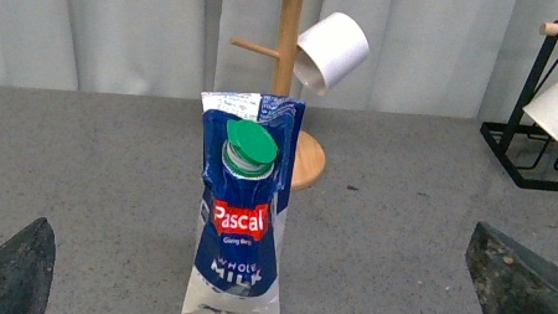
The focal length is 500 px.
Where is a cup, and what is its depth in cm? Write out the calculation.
Pixel: (334, 46)
Endpoints: (297, 77), (357, 25)
Size in pixels = sqrt((357 - 297)^2 + (77 - 25)^2) = 79 px
True size: about 8.4 cm
Distance from the camera = focal length * true size / size in pixels = 500 * 8.4 / 79 = 53.2 cm
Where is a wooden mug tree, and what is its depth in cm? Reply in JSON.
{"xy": [309, 157], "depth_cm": 59.1}
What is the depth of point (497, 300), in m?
0.090
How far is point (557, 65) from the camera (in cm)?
58.8
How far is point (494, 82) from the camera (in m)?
0.704
